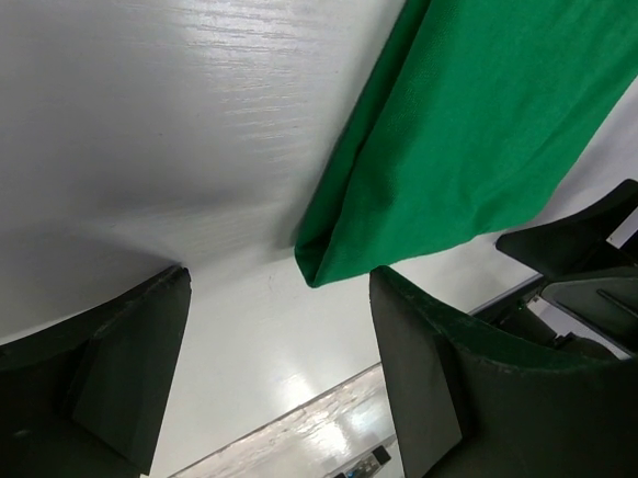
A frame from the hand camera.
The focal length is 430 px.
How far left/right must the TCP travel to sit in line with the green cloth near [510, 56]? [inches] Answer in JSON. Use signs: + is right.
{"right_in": 3.3}
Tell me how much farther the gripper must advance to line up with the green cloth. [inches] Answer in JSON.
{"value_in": 2.3}
